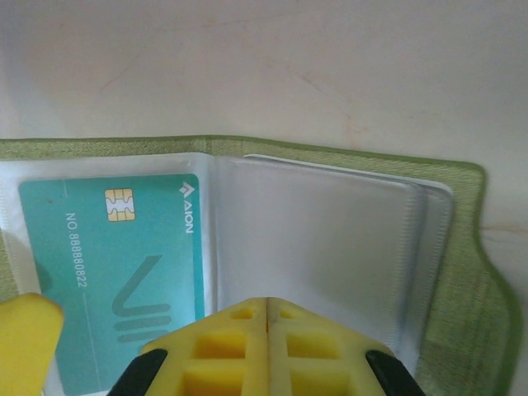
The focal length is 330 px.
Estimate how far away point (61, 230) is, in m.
0.112
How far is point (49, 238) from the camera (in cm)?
11.3
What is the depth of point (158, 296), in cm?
12.7
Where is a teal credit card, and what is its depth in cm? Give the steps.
Position in the image: (116, 241)
Endpoints: (41, 289), (202, 280)
Apparent size = √((202 − 41)² + (289 − 280)²) = 161 px
Physical size ≈ 5.8 cm
Distance = focal length × physical size ÷ apparent size = 330 × 5.8 ÷ 161 = 11.9 cm
